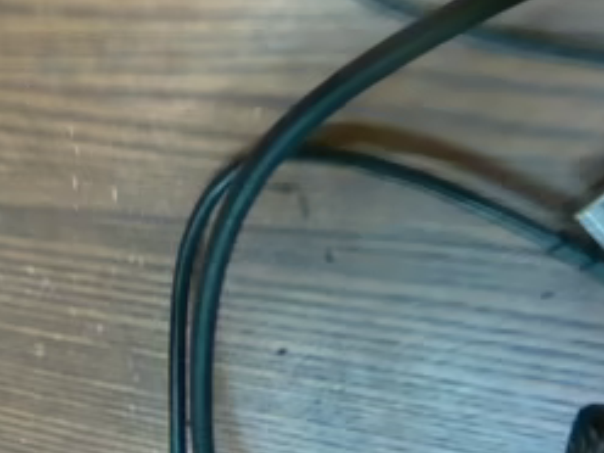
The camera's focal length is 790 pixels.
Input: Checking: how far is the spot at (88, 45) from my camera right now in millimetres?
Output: Around 207 millimeters
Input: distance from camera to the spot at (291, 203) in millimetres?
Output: Around 207 millimeters
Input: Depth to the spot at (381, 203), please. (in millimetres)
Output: Around 201 millimeters
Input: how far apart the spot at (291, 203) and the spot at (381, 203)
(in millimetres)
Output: Around 23 millimeters
